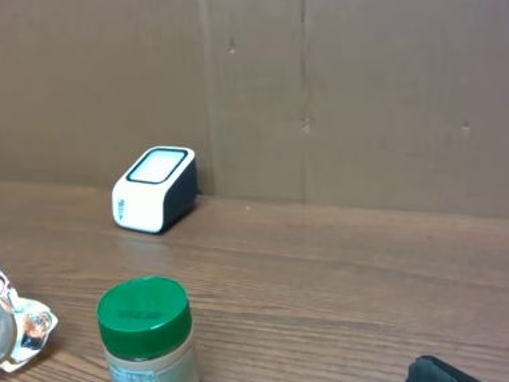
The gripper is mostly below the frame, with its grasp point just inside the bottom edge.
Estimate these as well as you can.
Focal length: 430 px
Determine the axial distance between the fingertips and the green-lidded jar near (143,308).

Looks like 0.179 m.

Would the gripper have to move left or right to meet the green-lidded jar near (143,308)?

Pretty sure it's left.

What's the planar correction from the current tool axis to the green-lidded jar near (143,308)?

Move 0.041 m left and 0.113 m down.

